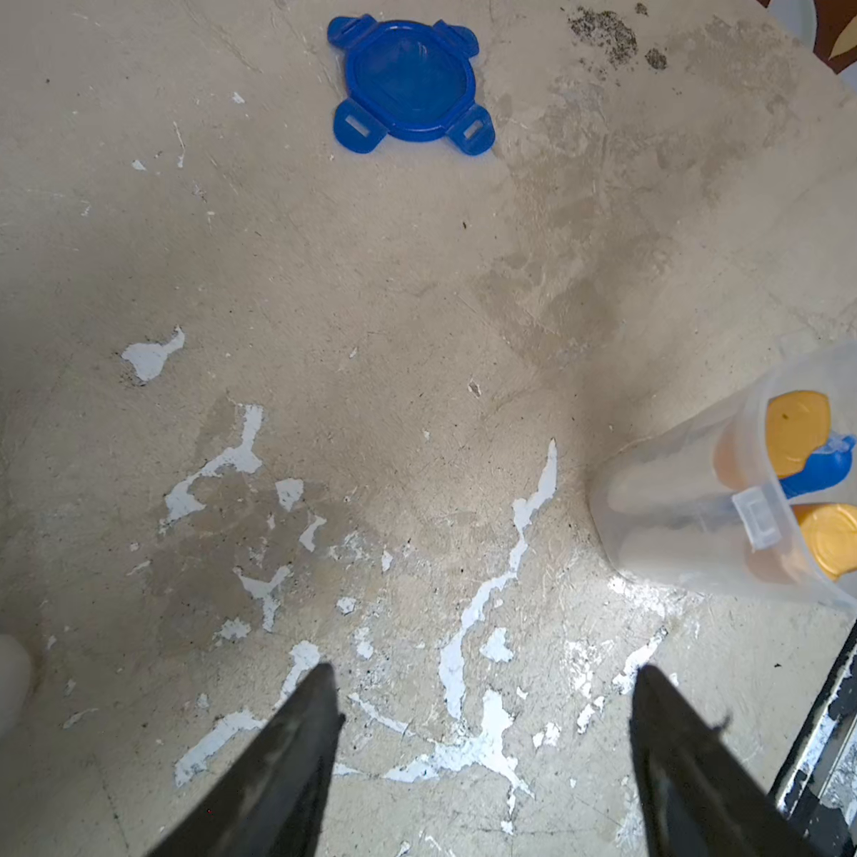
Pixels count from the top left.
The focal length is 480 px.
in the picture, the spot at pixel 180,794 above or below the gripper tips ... Below
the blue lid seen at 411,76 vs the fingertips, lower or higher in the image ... Higher
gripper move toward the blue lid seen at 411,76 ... Left: 4.9 cm / up: 13.7 cm / forward: 32.0 cm
